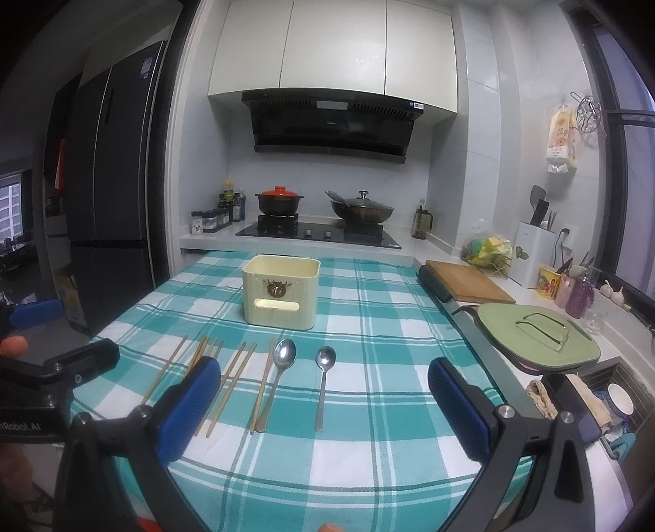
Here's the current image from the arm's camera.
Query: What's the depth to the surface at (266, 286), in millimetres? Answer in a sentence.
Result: The distance between the lens and the surface at (266, 286) is 500 mm.
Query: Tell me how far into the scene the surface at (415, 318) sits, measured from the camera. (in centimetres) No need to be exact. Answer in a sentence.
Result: From the lens, the surface at (415, 318) is about 62 cm away.
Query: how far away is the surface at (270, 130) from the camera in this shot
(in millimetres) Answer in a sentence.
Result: Seen from the camera, the surface at (270, 130) lies at a depth of 1170 mm.
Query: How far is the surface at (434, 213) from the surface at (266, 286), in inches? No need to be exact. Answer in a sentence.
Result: Measured in 3D, the distance from the surface at (434, 213) to the surface at (266, 286) is 45 in.
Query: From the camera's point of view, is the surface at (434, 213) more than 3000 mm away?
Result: No
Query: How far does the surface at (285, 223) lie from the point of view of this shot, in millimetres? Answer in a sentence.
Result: Along the camera's viewing axis, the surface at (285, 223) is 1214 mm out.
